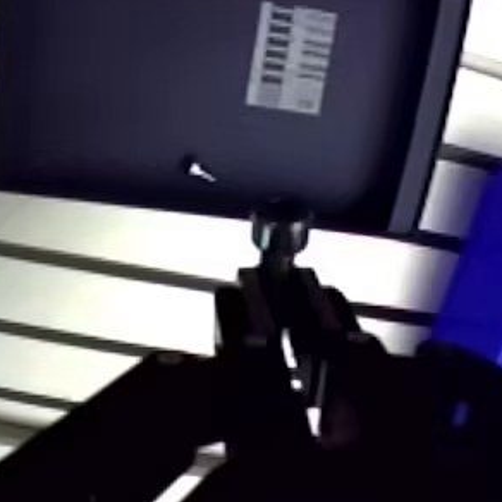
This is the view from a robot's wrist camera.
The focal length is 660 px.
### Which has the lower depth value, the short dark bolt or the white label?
the short dark bolt

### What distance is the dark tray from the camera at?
30 cm

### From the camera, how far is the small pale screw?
32 cm

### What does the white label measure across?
4 cm

